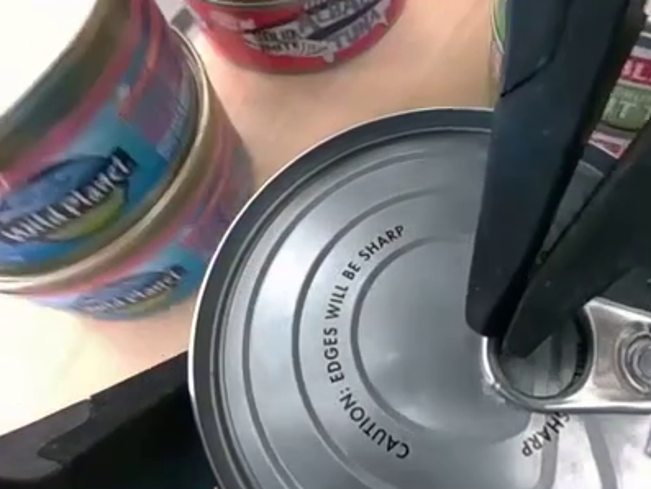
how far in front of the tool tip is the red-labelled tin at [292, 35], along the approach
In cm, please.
8.8 cm

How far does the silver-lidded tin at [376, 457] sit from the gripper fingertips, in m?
0.038 m

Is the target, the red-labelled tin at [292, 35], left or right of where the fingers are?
left

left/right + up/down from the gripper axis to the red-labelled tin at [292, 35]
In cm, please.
left: 4.6 cm, up: 6.6 cm

